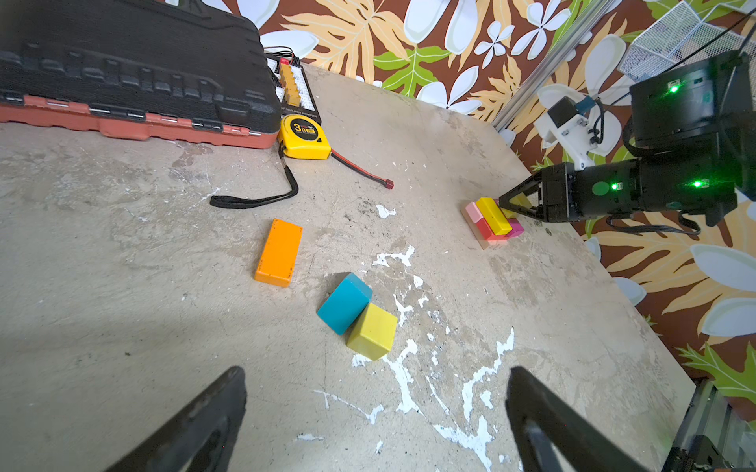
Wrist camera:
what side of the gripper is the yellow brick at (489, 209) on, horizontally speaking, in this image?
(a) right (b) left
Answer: (a) right
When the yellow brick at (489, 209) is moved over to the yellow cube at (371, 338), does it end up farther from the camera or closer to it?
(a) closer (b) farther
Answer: (a) closer
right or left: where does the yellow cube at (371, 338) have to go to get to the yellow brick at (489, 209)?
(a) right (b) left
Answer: (a) right
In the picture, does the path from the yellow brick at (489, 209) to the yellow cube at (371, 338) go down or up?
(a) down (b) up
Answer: (a) down
